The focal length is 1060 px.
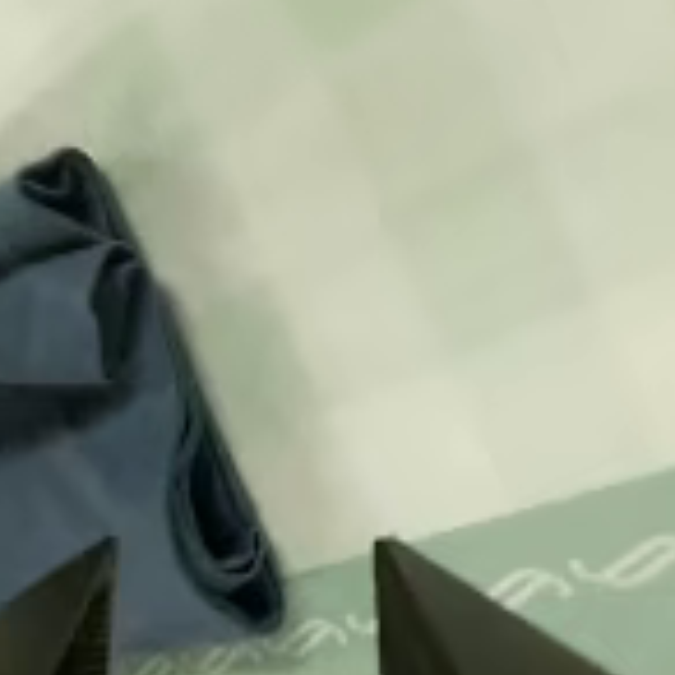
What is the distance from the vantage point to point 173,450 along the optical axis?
301 millimetres

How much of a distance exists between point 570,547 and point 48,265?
0.162 meters

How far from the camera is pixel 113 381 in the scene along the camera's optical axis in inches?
12.13

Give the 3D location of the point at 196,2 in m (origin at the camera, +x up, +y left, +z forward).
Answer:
(0.085, 0.036, 0.268)

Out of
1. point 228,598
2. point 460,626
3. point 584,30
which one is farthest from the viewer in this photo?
point 228,598

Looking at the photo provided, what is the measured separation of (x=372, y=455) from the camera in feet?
0.908

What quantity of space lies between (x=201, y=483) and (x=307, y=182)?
95 millimetres

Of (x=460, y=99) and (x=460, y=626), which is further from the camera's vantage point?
(x=460, y=99)

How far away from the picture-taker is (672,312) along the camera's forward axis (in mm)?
227

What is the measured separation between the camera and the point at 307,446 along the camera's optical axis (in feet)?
0.944

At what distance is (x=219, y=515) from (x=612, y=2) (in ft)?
0.560

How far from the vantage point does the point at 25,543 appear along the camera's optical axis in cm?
35.3

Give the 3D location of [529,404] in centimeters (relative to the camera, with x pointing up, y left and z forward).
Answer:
(-1.6, -4.4, 25.0)

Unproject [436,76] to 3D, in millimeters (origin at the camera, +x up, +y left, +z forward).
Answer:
(58, -22, 241)

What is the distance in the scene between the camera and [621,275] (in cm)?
23.0

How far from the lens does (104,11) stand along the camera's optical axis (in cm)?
28.5

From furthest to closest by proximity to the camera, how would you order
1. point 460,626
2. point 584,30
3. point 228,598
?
point 228,598, point 584,30, point 460,626

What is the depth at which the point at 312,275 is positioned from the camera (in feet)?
0.891

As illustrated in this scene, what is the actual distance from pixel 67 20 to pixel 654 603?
0.214 meters

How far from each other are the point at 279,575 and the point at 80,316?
0.311 ft

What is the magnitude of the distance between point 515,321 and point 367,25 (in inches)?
2.99

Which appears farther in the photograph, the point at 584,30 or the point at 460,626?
the point at 584,30
